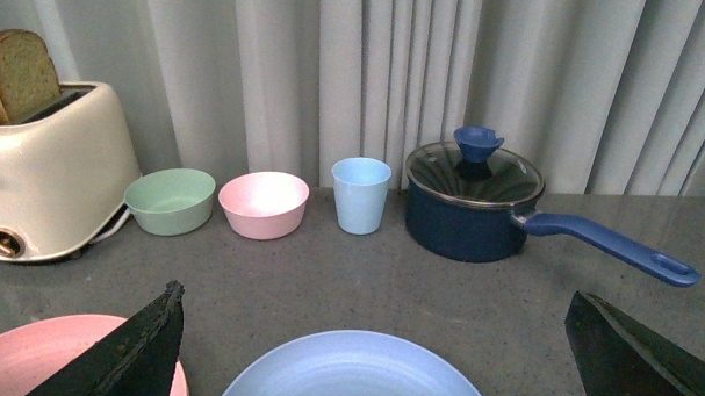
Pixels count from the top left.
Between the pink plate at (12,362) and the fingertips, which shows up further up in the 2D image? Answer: the fingertips
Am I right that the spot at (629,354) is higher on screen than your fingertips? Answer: no
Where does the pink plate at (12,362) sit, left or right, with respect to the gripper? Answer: left
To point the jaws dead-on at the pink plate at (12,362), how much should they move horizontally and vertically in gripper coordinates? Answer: left 11.4 inches, then down 10.0 inches
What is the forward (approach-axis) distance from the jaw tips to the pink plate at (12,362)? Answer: about 7.8 inches
